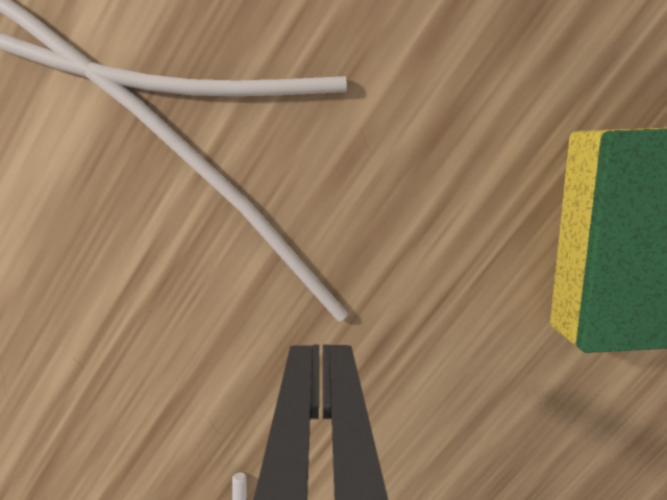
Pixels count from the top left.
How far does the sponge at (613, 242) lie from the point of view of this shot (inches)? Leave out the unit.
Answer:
6.9
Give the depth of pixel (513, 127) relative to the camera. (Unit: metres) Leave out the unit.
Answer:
0.191
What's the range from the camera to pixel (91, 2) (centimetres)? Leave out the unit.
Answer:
17.1
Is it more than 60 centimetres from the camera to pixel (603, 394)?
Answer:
No.
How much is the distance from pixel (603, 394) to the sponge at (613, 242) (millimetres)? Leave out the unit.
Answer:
98
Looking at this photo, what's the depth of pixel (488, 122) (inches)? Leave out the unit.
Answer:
7.5
